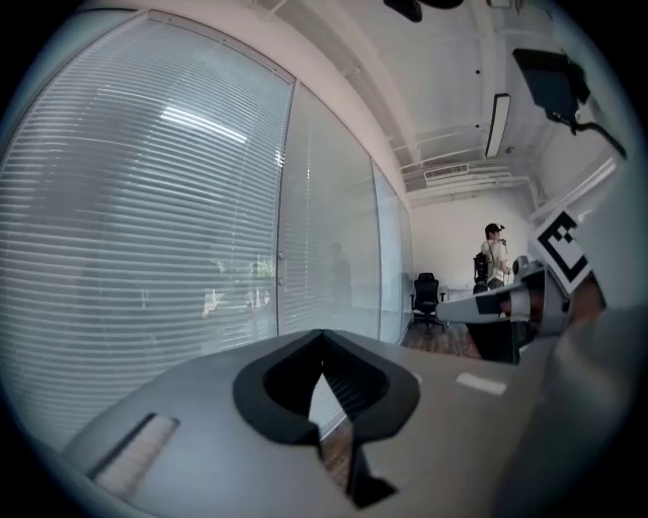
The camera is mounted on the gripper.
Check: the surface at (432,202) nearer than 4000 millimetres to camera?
Yes
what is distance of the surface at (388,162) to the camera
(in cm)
167.5 centimetres
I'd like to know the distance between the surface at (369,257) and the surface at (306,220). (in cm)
57.1 centimetres
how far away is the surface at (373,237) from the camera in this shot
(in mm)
1065 millimetres
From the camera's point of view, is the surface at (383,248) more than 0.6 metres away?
Yes
